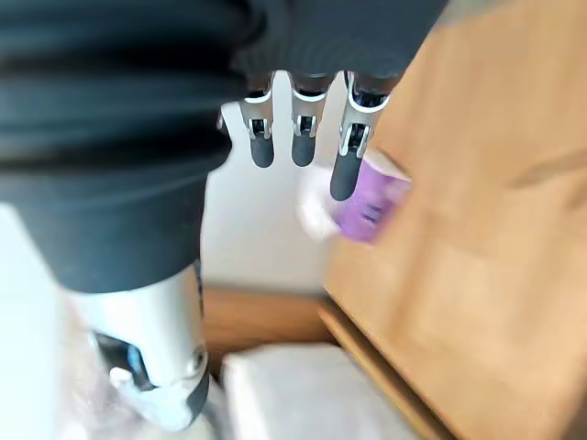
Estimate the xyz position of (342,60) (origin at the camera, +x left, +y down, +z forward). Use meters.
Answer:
(-0.014, -0.041, 0.067)

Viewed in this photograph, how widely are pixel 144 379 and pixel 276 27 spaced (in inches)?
3.55

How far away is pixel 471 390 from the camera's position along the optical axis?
18.9 centimetres

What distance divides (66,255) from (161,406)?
0.06 metres

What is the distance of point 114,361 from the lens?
0.229 feet

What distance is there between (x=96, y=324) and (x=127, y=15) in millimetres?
62

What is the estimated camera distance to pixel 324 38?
5.7cm

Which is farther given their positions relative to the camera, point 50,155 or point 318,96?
point 318,96

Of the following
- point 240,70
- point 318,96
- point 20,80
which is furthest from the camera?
point 318,96

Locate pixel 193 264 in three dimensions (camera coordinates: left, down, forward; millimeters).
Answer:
(22, 8, 65)

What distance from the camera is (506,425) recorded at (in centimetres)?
16.6

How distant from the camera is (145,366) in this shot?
0.07 metres

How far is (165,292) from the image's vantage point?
0.203 ft

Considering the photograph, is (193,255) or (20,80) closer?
(20,80)

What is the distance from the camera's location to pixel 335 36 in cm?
5.7

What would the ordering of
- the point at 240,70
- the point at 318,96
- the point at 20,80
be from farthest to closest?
the point at 318,96
the point at 240,70
the point at 20,80

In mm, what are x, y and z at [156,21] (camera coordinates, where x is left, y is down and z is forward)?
(19, -30, 40)

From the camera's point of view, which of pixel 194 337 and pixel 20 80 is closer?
pixel 20 80

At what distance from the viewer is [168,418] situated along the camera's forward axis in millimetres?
87

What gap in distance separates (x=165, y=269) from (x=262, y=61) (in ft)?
0.17

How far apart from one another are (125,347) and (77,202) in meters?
0.04

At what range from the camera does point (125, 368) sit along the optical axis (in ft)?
0.23

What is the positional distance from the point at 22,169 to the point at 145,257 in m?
0.03
